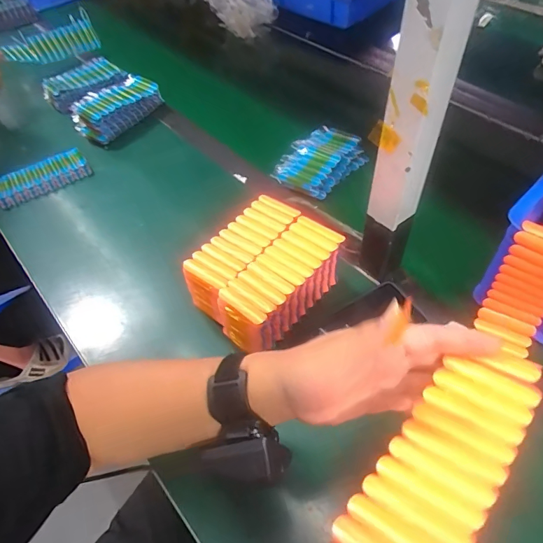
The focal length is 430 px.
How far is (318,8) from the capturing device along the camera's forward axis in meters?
1.112

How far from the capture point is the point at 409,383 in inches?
13.10

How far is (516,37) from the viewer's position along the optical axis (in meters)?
1.048

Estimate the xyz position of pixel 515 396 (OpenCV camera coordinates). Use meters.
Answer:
(0.161, 0.082, 0.281)

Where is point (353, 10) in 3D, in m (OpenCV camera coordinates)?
(0.211, -0.675, 1.100)

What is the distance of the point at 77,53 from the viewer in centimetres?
101.6

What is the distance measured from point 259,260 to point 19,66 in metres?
0.781

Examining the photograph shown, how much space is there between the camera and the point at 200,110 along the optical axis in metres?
1.261

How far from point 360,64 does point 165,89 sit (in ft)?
1.756

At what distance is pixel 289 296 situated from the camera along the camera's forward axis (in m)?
0.461

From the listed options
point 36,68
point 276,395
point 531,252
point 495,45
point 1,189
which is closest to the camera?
point 276,395

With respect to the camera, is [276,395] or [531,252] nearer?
[276,395]

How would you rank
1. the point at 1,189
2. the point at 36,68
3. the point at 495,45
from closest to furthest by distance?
the point at 1,189, the point at 36,68, the point at 495,45

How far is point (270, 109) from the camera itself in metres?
1.234

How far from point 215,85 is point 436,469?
116.6 centimetres

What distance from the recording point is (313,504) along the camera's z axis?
1.432 feet

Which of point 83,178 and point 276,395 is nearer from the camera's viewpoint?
point 276,395

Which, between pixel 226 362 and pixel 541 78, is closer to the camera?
pixel 226 362

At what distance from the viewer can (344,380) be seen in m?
0.288

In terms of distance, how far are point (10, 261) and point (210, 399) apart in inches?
30.03

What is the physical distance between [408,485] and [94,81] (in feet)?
3.139

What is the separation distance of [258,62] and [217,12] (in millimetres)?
152

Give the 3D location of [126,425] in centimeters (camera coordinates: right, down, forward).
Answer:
(-13.2, 14.1, 38.8)
